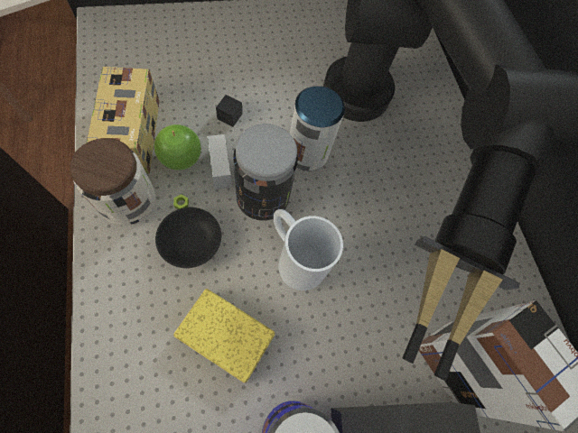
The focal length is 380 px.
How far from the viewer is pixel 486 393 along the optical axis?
1.329 ft

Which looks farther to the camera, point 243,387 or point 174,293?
point 174,293

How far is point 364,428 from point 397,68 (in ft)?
1.923

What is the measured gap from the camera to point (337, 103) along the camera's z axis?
49.7 centimetres

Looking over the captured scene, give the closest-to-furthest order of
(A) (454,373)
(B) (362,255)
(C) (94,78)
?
(A) (454,373) → (B) (362,255) → (C) (94,78)

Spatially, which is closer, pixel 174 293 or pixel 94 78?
pixel 174 293

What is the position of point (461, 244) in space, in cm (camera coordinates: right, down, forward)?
(15.8, 2.6, 34.7)

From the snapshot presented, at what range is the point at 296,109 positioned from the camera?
491 mm

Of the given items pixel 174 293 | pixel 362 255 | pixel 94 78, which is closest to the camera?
pixel 174 293

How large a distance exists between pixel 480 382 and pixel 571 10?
1.540 ft

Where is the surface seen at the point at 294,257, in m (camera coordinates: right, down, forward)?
(0.008, 0.058, 0.535)

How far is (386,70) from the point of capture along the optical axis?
22.59 inches

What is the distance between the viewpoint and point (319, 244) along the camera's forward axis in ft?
1.701

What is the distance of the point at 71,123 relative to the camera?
1.526 meters

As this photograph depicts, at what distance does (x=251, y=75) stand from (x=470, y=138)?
15.11 inches

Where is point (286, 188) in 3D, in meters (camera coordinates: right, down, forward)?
(-0.003, -0.035, 0.482)

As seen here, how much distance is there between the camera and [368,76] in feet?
1.881

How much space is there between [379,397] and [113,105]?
52.3 centimetres

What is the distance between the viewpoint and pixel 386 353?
1.646 ft

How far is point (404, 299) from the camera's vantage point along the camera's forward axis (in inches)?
20.92

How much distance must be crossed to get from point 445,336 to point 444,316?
0.082m

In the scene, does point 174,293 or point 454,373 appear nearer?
point 454,373

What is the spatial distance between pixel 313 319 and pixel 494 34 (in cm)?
38.9
